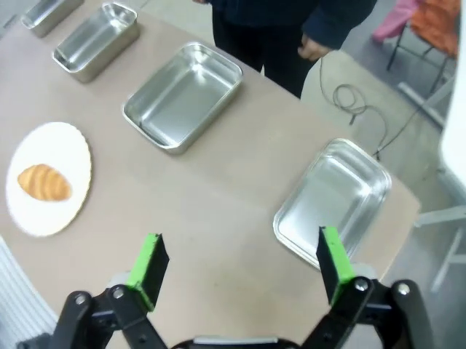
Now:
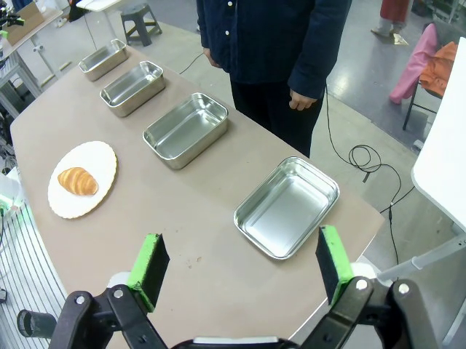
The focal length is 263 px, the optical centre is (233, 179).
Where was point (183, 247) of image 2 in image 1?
[204, 263]
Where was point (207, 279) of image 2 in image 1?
[242, 298]
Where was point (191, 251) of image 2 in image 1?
[217, 266]
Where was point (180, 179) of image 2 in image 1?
[182, 167]
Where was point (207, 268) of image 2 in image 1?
[240, 285]
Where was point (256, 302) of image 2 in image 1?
[302, 315]
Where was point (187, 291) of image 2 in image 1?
[220, 316]
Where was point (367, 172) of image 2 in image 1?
[353, 114]
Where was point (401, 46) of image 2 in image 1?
out of view
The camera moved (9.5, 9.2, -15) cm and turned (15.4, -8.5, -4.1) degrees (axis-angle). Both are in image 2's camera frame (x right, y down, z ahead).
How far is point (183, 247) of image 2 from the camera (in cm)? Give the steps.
Match in image 1: (204, 263)
Lens distortion: small
With the camera's turn undone = (204, 263) rotated by (-15.4, 8.5, 4.1) degrees = (233, 348)
Disparity in y = 348 - 247 = 101 px
Pixels from centre = 348 - 179 = 169 px
Depth = (focal length × move down - pixels from centre × move ahead) / disparity = (263 × 9.2 - 169 × (-15)) / 101 = (2419.6 - (-2535)) / 101 = 4954.6 / 101 = 49.1 cm
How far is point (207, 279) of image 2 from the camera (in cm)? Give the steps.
Match in image 1: (242, 298)
Lens distortion: too large to triangulate
Depth ≈ 45.3 cm
